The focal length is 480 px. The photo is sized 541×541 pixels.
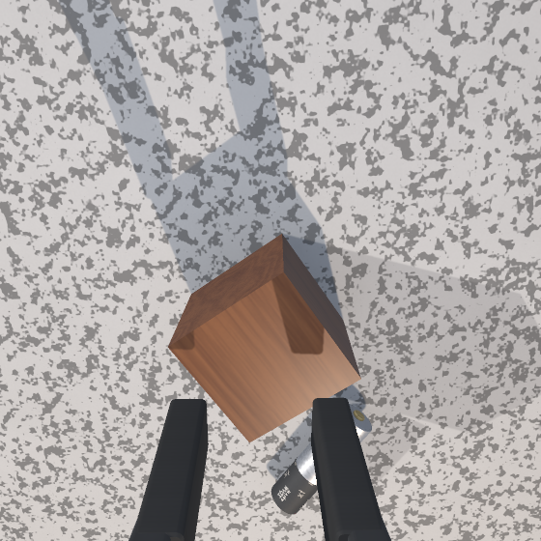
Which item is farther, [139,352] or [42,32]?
[139,352]

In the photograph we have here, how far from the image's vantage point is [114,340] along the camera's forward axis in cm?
18.6

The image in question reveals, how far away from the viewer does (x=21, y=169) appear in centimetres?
16.4

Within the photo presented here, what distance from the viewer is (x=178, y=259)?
17.5 centimetres

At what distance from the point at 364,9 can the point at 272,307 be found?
0.095 m

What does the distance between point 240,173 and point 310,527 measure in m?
0.160

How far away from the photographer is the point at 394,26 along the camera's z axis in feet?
0.488

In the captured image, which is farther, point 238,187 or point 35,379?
point 35,379

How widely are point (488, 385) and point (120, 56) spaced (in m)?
0.180

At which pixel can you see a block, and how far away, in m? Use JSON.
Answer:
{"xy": [265, 340], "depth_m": 0.139}

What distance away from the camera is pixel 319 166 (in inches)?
6.42

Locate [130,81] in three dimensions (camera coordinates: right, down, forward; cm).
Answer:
(-4.5, -6.1, 15.5)

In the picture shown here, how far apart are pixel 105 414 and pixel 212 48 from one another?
0.477 ft

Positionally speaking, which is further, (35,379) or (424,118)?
(35,379)

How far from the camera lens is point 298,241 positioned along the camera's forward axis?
0.563 ft

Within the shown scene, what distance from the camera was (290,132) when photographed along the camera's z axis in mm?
159

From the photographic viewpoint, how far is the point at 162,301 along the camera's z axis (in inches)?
7.09

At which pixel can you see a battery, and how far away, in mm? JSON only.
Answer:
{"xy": [303, 475], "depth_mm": 190}

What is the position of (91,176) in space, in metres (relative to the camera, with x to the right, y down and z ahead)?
(-0.061, -0.032, 0.165)
